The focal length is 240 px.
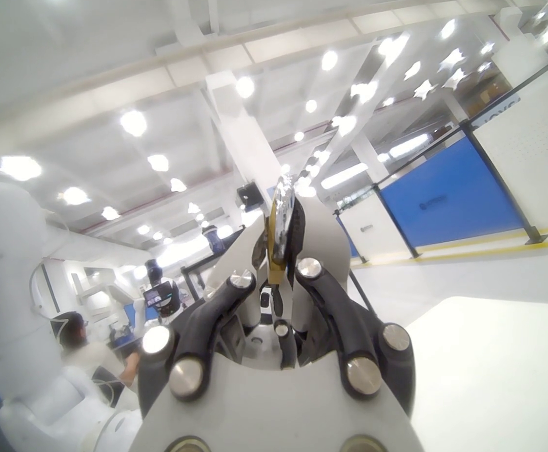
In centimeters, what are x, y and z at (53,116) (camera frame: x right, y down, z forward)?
(-364.1, -179.3, 373.3)

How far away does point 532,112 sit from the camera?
1.394 m

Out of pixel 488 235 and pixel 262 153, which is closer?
pixel 488 235

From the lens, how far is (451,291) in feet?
6.259

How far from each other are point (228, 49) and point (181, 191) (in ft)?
13.916

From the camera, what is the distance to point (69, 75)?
3761mm

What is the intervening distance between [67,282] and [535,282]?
28.455 feet

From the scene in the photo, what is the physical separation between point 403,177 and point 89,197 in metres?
6.994

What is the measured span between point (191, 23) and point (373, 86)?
15.448 ft

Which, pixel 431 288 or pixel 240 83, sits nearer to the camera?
pixel 431 288

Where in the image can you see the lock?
(281, 224)

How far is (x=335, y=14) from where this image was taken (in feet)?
15.239

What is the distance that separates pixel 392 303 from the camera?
7.940 ft

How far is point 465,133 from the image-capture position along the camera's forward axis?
188.8cm

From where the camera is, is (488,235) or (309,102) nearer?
(488,235)

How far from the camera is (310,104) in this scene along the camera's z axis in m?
6.261

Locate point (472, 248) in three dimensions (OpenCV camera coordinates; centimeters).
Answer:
(209.6, 23.9, 233.0)

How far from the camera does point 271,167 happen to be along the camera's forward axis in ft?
15.703
